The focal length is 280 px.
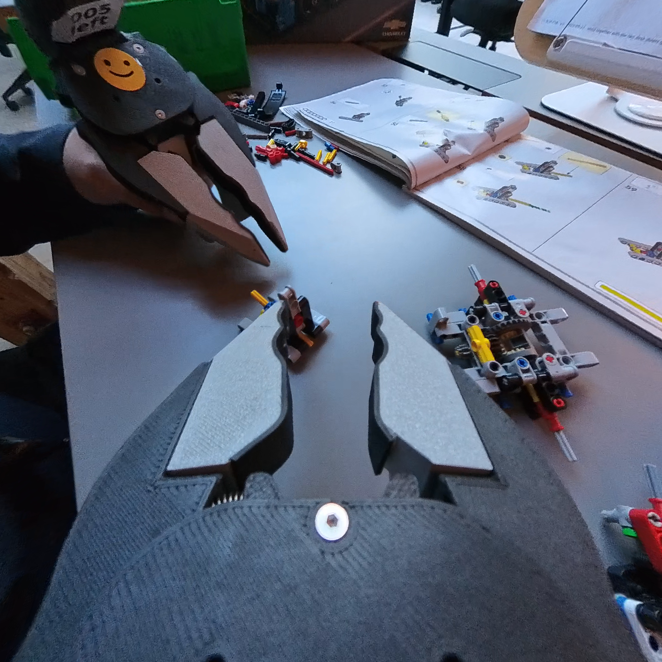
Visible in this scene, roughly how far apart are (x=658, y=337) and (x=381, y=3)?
0.730 meters

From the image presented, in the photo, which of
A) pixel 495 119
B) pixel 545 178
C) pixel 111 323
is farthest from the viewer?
pixel 495 119

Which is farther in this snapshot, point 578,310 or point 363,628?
point 578,310

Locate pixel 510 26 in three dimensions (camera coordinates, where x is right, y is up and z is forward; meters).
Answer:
(1.077, 1.831, 1.668)

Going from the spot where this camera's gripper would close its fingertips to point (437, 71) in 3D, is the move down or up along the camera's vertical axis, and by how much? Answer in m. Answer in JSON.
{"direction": "up", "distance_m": 0.432}

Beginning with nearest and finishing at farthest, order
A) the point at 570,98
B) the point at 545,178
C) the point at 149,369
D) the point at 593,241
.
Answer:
the point at 149,369 < the point at 593,241 < the point at 545,178 < the point at 570,98

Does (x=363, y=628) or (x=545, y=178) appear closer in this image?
(x=363, y=628)

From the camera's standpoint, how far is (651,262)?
0.223 m

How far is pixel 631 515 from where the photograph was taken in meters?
0.122

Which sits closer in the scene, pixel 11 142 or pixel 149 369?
pixel 149 369

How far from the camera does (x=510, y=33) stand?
1.689 m

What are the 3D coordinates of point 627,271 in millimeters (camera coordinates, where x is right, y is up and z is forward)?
(234, 47, 219)

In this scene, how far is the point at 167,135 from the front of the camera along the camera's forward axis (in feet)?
0.631

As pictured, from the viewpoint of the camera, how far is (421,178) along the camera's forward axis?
0.282 m

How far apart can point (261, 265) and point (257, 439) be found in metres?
0.196

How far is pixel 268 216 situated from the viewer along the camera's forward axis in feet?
0.694

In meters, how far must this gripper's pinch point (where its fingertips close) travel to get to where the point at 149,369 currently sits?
0.136

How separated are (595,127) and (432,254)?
334 millimetres

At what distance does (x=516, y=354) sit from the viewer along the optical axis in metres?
0.165

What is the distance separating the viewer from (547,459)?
15.4cm

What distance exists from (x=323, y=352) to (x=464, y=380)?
4.62 inches

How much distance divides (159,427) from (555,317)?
0.222 metres

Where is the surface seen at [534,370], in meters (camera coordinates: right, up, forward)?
(0.120, -0.023, 0.163)

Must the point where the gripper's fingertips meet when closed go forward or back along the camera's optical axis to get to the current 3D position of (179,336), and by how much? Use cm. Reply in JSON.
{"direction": "forward", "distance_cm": 5.2}

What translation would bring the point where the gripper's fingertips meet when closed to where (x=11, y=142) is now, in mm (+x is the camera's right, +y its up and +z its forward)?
(-250, 134, 65)

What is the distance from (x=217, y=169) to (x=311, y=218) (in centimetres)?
9.7

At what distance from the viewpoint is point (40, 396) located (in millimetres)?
295
